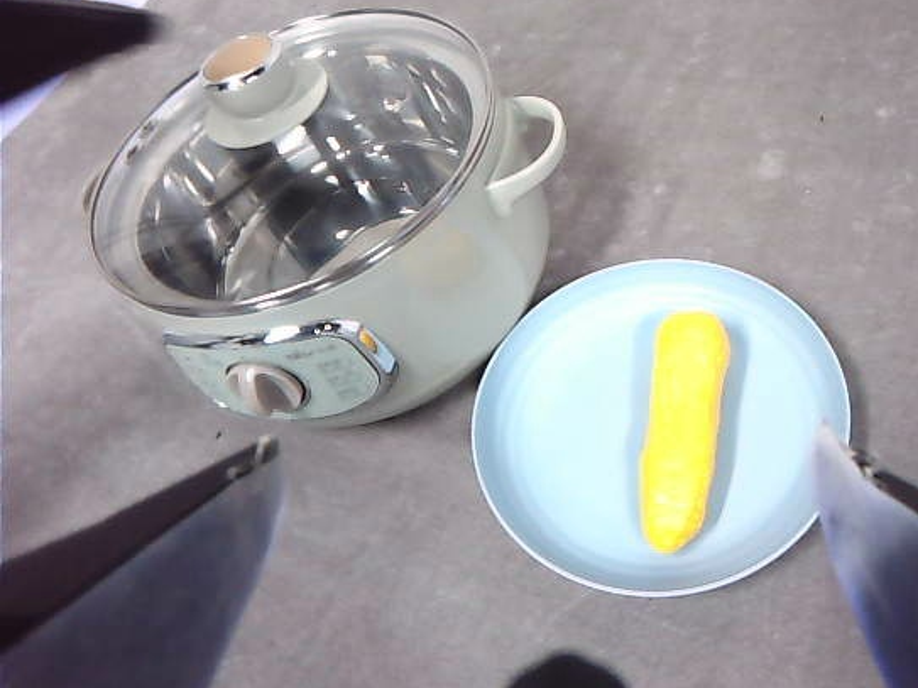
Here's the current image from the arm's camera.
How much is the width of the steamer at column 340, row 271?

23.7 cm

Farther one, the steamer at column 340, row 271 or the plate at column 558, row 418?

The plate

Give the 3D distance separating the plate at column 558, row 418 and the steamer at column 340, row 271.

15.2 cm

